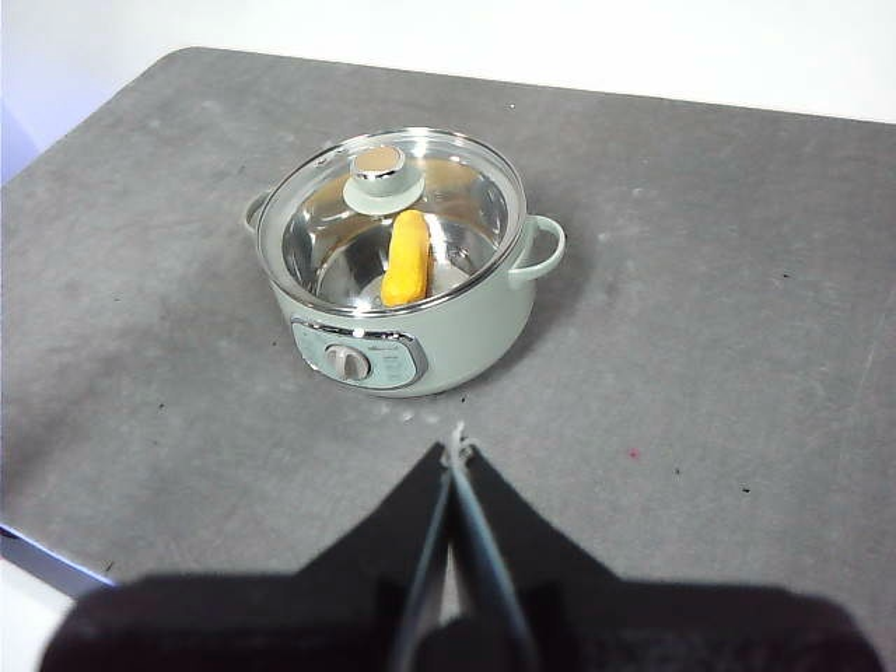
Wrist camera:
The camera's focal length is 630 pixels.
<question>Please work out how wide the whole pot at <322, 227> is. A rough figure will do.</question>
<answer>Around 226 mm across.</answer>
